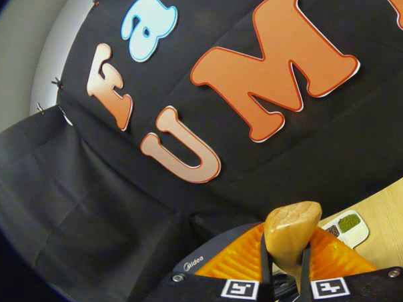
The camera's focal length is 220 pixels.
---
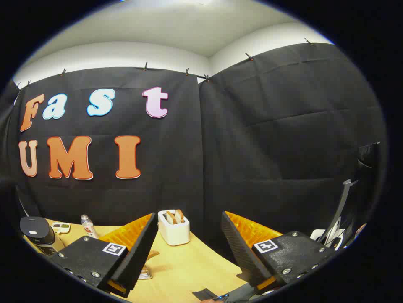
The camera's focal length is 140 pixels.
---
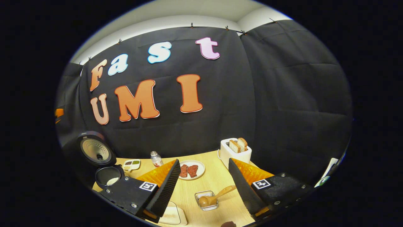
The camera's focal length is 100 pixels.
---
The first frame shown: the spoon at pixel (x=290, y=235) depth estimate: 9.7 centimetres.
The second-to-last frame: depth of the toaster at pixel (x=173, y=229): 45.5 centimetres.
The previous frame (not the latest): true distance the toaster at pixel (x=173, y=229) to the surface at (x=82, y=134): 75.7 centimetres.
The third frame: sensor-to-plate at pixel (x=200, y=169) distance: 48.4 centimetres.
